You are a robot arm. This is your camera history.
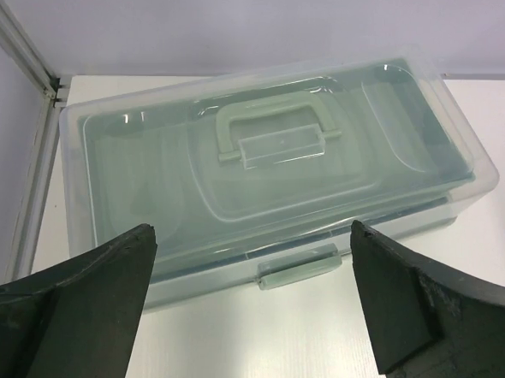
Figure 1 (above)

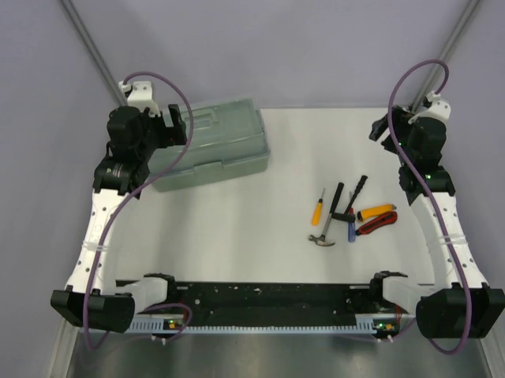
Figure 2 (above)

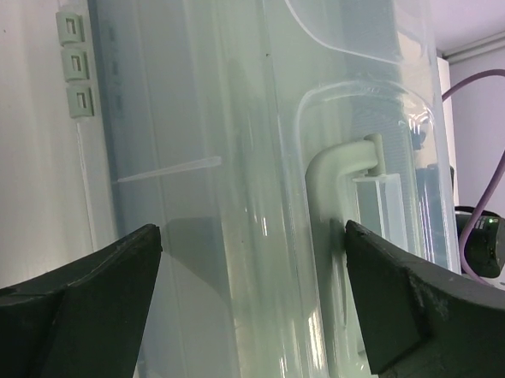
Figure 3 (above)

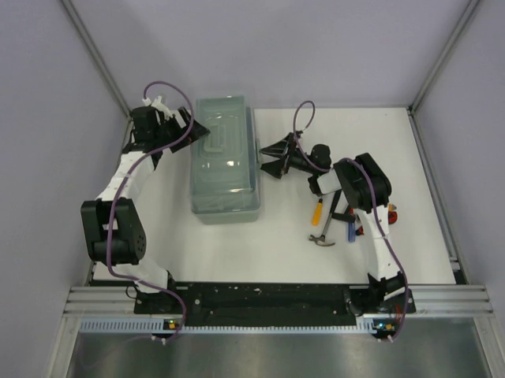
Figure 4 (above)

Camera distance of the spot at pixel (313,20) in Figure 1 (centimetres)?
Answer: Approximately 52.3 cm.
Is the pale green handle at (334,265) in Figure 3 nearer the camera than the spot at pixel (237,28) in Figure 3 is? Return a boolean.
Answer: false
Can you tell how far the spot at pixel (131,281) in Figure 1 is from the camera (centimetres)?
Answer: About 12.1 cm from the camera.
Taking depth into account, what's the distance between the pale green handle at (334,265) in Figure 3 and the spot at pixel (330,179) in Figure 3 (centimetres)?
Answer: roughly 3.8 cm
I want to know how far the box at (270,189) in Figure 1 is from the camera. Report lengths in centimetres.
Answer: About 30.8 cm from the camera.
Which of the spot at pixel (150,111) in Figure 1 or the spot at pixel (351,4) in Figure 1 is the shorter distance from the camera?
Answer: Should be the spot at pixel (150,111) in Figure 1.
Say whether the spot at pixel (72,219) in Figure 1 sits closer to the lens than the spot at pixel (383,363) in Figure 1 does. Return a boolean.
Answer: false
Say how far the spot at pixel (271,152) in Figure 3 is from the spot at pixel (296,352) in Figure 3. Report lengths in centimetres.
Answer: My estimate is 7.9 cm.
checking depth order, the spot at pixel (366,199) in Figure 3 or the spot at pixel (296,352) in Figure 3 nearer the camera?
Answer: Closer: the spot at pixel (296,352) in Figure 3
